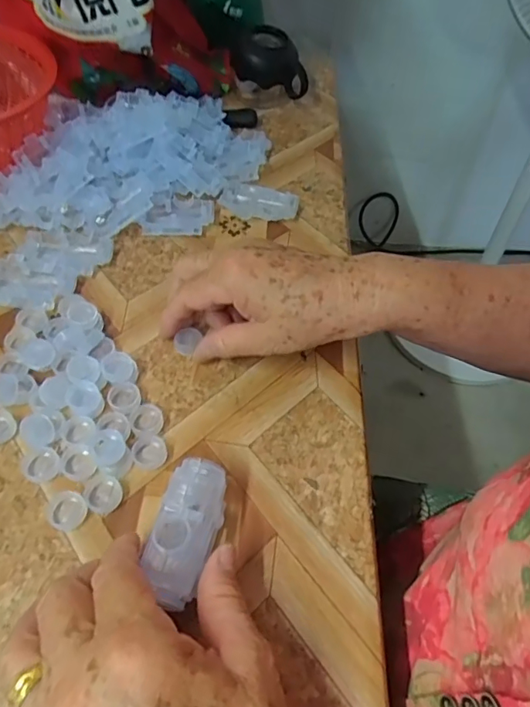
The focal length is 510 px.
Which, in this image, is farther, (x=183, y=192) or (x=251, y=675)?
(x=183, y=192)

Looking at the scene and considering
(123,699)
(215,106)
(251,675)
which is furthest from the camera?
(215,106)

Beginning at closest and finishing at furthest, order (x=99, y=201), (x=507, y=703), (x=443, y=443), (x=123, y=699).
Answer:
(x=123, y=699), (x=507, y=703), (x=99, y=201), (x=443, y=443)

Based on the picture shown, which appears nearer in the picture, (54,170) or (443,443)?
(54,170)

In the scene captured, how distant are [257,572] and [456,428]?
102.0 cm

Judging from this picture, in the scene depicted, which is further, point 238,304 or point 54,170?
point 54,170

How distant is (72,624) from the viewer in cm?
20.4

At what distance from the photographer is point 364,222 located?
1.746 m

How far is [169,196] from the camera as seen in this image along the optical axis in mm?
460

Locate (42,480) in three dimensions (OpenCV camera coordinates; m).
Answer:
(-0.131, 0.074, 0.304)

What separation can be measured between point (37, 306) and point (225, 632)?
27.6 centimetres

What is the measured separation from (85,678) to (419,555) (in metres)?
0.307

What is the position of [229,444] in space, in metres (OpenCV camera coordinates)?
(-0.023, 0.057, 0.322)

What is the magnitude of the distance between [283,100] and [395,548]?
52.2cm

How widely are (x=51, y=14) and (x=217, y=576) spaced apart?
18.49 inches

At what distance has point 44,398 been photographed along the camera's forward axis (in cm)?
32.7

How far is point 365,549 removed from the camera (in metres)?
0.283

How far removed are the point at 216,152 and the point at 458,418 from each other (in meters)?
0.906

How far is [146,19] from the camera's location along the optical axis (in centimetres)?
45.5

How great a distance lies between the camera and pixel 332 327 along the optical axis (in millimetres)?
308

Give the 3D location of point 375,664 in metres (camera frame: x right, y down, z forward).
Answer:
(0.054, 0.152, 0.251)

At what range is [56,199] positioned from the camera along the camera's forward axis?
0.429 meters

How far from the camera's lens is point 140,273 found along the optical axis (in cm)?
41.8
